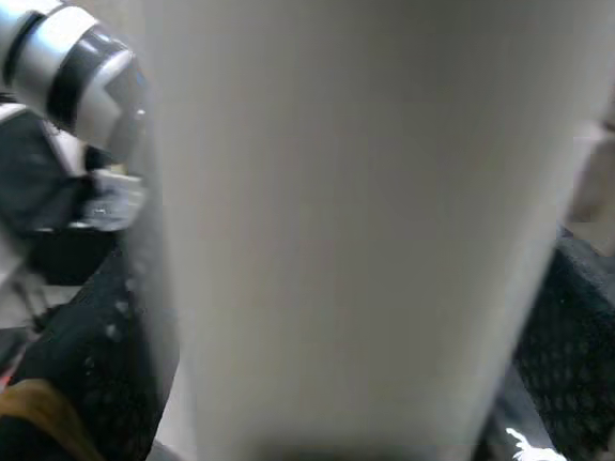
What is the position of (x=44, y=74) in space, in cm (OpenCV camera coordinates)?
(-14.8, -8.8, 23.5)

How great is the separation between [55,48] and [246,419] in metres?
0.25

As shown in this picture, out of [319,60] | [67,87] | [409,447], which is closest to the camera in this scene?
[319,60]

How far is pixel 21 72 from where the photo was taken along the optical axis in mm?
236

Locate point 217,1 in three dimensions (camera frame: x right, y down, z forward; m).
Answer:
(-0.009, -0.023, 0.041)

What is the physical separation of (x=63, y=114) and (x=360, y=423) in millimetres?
262

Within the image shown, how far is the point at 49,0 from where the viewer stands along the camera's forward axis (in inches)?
9.17

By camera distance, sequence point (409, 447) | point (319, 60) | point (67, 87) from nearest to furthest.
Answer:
point (319, 60) → point (409, 447) → point (67, 87)

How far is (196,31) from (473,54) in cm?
2.8

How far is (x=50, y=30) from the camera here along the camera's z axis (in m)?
0.23

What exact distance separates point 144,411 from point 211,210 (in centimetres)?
3.8

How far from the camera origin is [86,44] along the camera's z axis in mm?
237

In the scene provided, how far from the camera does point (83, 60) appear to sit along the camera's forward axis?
0.24 m

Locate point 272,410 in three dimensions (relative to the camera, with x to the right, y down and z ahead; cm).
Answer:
(-0.5, 2.5, 5.9)

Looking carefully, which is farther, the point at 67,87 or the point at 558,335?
the point at 67,87

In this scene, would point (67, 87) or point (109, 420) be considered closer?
point (109, 420)

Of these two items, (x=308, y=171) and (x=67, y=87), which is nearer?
(x=308, y=171)

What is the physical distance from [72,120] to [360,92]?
26.1 centimetres

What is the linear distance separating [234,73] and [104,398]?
47 mm

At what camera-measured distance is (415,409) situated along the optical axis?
59 mm

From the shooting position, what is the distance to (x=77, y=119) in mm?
252

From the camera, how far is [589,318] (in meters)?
0.06

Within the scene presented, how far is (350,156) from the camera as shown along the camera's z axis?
46 millimetres
